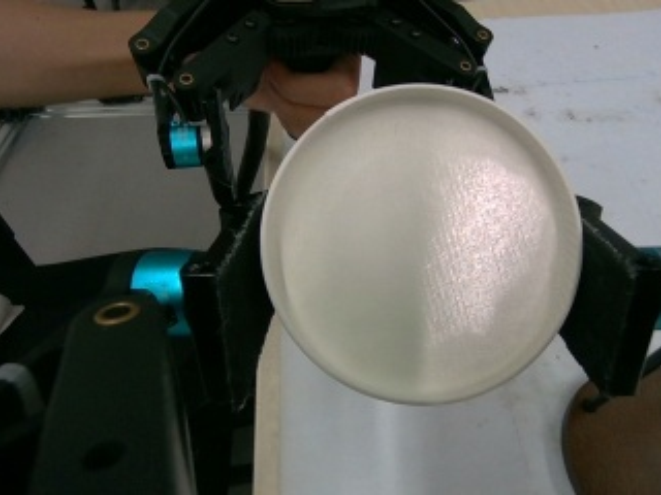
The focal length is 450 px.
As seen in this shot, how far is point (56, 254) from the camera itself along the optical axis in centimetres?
121.1

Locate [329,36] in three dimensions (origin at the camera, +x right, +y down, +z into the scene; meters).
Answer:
(0.000, -0.091, 0.192)

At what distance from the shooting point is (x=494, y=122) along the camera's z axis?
9.1 cm

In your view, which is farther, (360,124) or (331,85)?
(331,85)

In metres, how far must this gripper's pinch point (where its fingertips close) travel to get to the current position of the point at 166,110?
0.114

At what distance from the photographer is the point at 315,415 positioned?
0.912ft

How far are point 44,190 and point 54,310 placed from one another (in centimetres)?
104.1

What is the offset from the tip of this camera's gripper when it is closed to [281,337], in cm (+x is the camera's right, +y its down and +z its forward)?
(-5.1, 5.5, 20.1)

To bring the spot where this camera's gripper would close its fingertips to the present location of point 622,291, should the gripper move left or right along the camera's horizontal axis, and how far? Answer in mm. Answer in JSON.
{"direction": "right", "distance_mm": 33}

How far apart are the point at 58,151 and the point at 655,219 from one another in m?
1.601

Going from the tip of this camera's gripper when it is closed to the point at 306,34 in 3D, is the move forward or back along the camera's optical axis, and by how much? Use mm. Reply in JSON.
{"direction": "forward", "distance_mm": 78}

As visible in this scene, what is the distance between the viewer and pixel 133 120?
5.016ft

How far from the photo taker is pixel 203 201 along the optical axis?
1283mm

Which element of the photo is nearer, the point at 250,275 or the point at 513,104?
the point at 250,275

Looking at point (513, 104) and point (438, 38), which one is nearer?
point (438, 38)

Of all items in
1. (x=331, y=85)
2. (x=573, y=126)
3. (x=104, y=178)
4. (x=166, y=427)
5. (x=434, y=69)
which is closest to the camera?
(x=166, y=427)

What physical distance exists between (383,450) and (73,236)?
1.220 metres

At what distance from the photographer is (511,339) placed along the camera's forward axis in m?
0.085

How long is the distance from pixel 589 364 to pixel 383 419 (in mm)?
203

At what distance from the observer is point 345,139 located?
3.69 inches

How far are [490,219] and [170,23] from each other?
15.5cm

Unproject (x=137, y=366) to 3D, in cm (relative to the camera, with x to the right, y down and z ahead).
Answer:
(-2.6, 1.6, 6.3)

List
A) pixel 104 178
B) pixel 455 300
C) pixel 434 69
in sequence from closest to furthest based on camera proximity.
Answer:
1. pixel 455 300
2. pixel 434 69
3. pixel 104 178

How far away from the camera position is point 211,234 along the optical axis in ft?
3.951

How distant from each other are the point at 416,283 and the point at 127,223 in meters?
1.294

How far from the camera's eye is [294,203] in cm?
9.4

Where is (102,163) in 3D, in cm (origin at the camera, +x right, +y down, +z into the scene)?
(-68.2, -25.3, 141.0)
